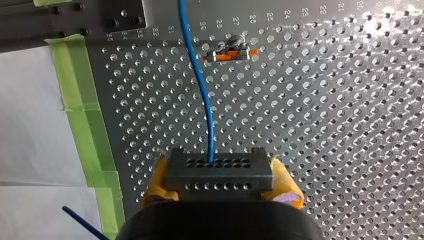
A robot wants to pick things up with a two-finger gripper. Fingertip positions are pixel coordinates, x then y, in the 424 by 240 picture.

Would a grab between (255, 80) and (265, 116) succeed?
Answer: No

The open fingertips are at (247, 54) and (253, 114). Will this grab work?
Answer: No

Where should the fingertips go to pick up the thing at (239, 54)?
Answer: [[230, 31], [234, 71]]

